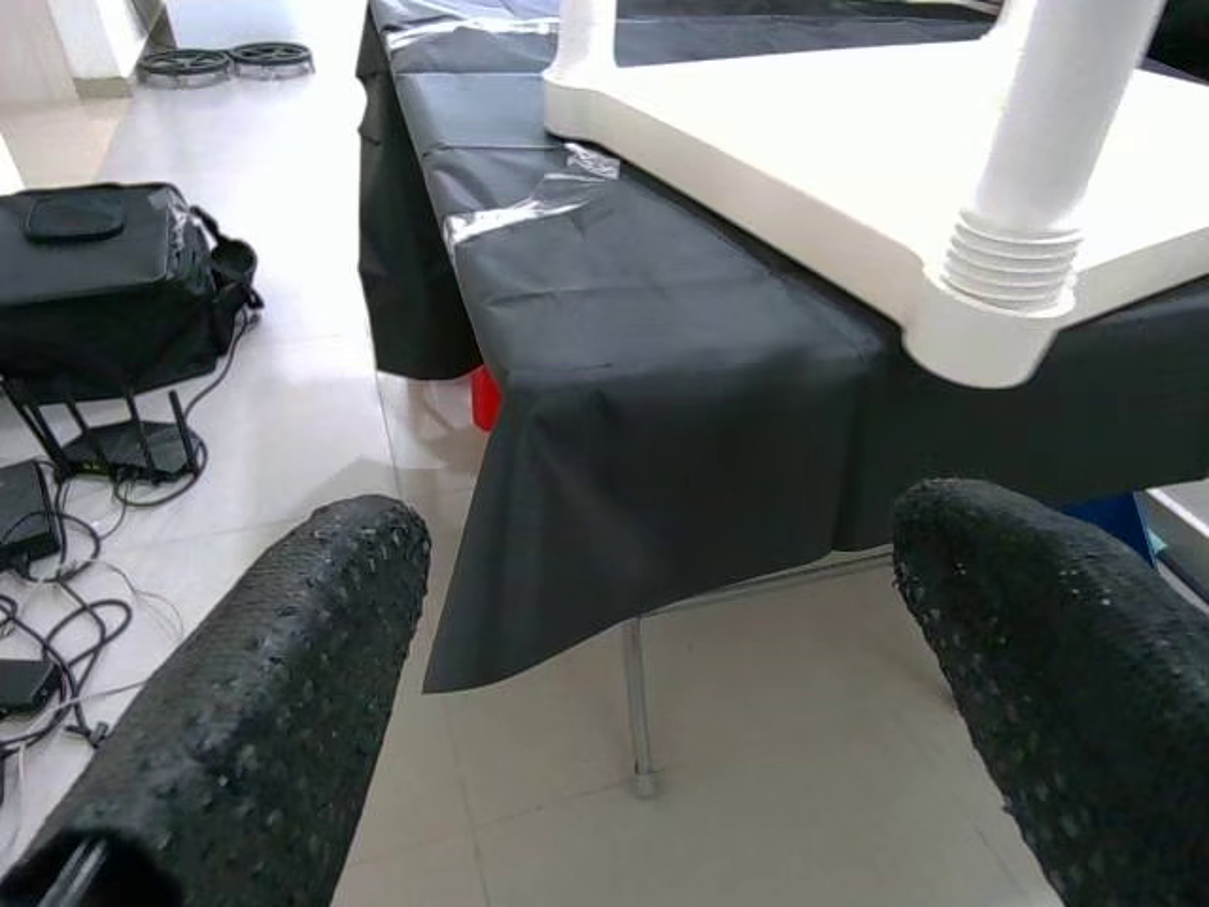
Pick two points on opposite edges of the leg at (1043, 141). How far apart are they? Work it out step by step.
Actual size ≈ 3.5 cm
Opposite edges: (996, 125), (1096, 160)
Size in the image = √((1096 - 996)² + (160 - 125)²) = 106 px
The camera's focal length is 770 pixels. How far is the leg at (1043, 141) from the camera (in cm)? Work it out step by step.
Depth = focal length · actual size / size in the image = 770 · 3.5 / 106 = 25.4 cm
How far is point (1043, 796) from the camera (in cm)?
7.2
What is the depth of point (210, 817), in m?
0.057
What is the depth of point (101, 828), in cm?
5.4
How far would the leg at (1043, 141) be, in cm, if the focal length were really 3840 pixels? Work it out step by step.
Depth = focal length · actual size / size in the image = 3840 · 3.5 / 106 = 126.8 cm
